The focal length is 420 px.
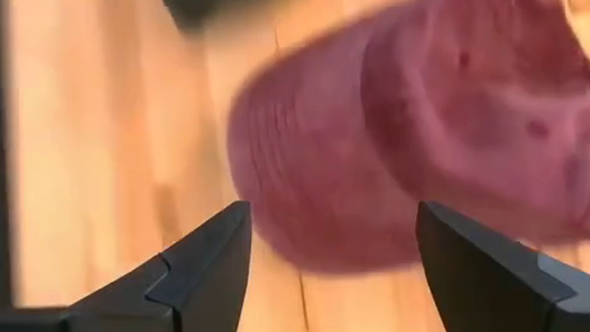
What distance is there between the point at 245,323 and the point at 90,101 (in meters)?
0.17

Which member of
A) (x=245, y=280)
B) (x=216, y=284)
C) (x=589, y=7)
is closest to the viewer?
(x=216, y=284)

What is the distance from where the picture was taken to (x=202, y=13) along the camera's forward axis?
10.16 inches

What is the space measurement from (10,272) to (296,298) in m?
0.18

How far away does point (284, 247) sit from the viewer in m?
0.23

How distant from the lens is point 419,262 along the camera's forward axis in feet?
0.75

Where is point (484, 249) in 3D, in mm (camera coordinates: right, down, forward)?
(35, 16, 76)

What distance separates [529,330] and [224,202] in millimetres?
200

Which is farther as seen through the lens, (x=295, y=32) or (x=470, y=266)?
(x=295, y=32)

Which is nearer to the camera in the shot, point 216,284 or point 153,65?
point 216,284

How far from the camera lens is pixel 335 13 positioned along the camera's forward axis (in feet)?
0.82

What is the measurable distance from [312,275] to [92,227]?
0.14 m

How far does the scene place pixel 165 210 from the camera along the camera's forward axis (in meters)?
0.25

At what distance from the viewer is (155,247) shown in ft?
0.82

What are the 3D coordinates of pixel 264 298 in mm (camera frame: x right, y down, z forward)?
(-17, 76, 242)

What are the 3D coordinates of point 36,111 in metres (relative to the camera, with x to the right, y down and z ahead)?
(-0.164, -0.034, 0.264)

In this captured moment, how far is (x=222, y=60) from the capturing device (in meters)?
0.26

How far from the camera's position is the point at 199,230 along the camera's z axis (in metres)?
0.09

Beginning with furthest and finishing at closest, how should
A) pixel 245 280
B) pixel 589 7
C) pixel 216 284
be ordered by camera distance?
pixel 589 7 > pixel 245 280 > pixel 216 284

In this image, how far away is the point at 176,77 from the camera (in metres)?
0.26

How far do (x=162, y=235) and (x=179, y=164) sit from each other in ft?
0.14

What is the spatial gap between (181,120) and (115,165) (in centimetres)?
4.9

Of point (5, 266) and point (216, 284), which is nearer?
point (216, 284)
